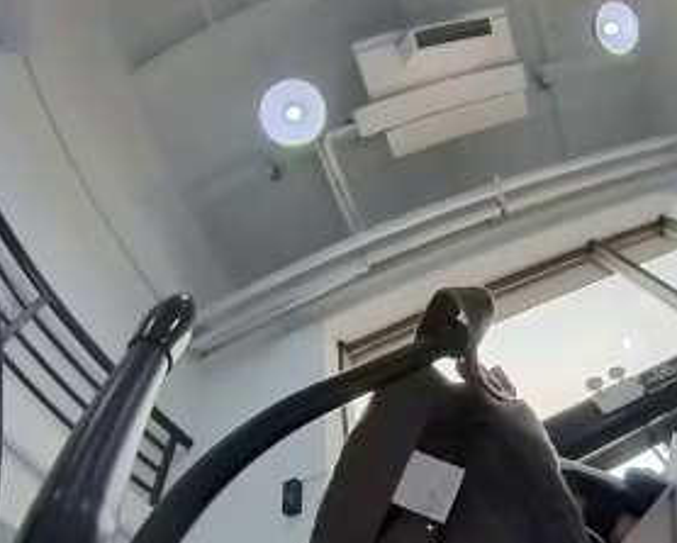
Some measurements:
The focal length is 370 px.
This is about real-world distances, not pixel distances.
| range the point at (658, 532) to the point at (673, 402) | 196 cm |
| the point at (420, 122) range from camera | 325 cm |
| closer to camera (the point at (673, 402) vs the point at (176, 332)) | the point at (176, 332) |
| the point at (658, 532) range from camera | 9 cm |
